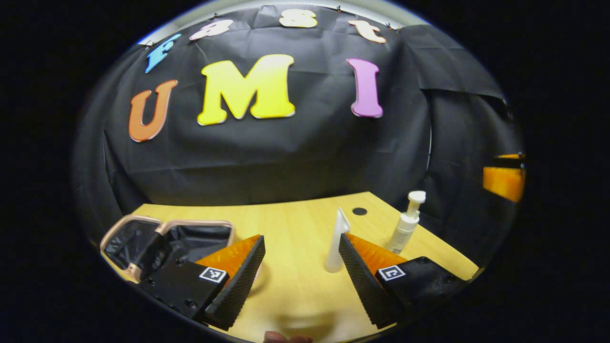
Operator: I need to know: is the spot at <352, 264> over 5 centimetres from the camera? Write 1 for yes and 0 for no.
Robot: 1
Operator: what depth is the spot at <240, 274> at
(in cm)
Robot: 6.3 centimetres
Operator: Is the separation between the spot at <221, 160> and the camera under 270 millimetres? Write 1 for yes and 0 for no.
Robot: 0
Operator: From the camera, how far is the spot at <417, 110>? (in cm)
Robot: 56.0 centimetres
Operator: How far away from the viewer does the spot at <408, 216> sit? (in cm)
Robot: 21.7 centimetres
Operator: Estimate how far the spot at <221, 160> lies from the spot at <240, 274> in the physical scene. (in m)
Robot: 0.480 metres
